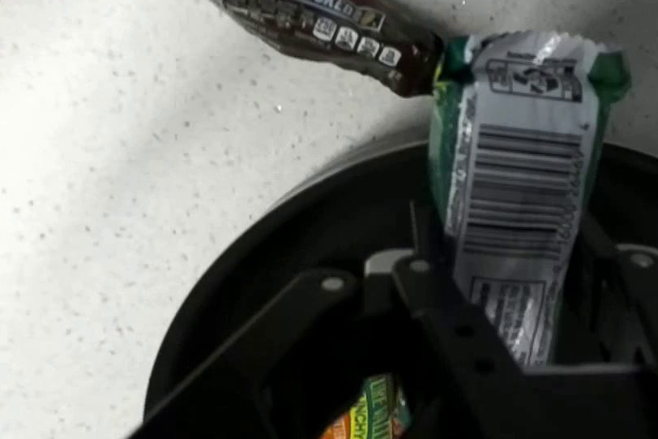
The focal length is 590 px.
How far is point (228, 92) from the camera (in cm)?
25.1
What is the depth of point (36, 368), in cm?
29.1
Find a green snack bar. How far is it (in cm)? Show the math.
Position in the image: (529, 87)
Edges: (429, 165), (582, 210)
Span in the image = √((582 - 429)² + (210 - 165)²) = 159 px
Real span ≈ 4.0 cm
Distance from the camera = focal length × real span / span in the image = 590 × 4.0 / 159 = 14.8 cm
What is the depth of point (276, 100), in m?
0.253
